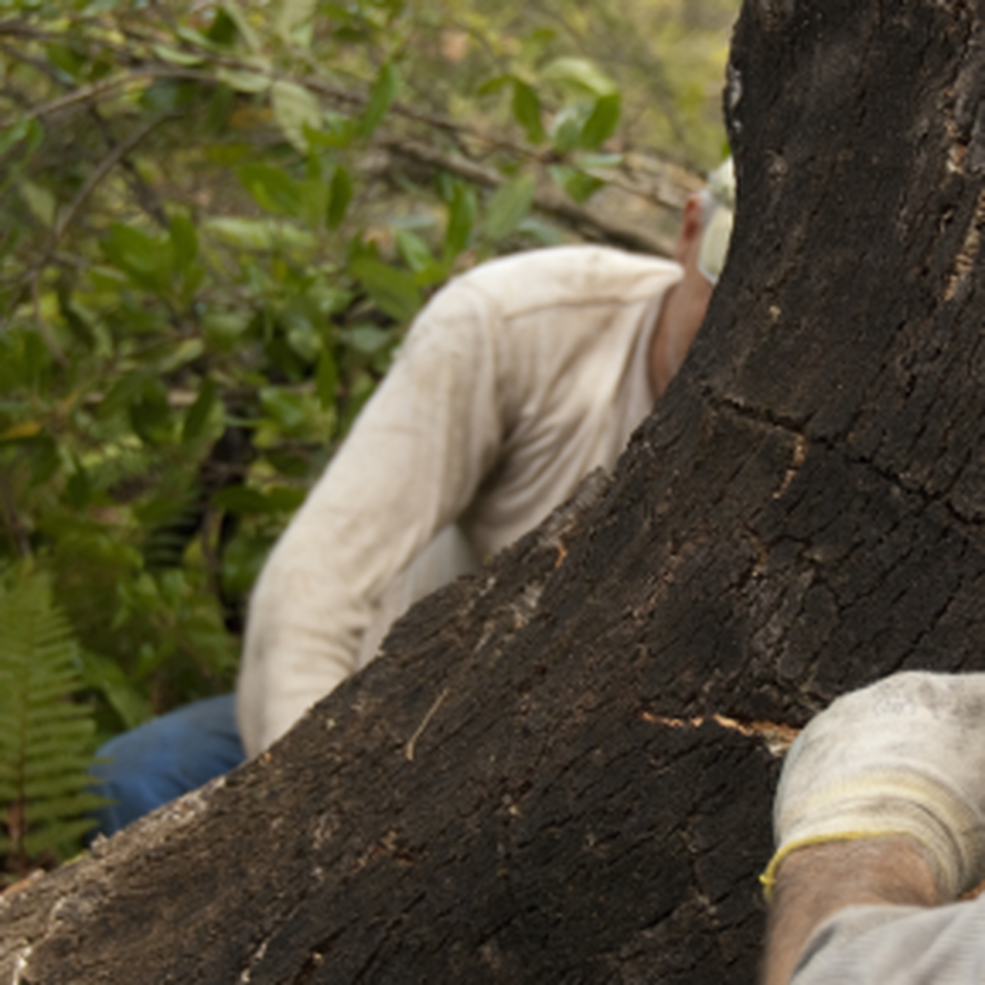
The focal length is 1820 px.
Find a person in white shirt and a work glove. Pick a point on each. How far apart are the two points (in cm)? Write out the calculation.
Person in white shirt: at (441, 475), depth ≈ 143.5 cm
Work glove: at (918, 771), depth ≈ 86.6 cm
Difference in the image plane ≈ 32.1 cm
Depth difference = 143.5 − 86.6 = 56.9 cm
Distance = √(difference in the image plane² + depth difference²) = √(32.1² + 56.9²) = 65.3 cm
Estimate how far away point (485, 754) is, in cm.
103.1
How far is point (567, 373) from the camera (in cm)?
151.2
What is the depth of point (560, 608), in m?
1.04
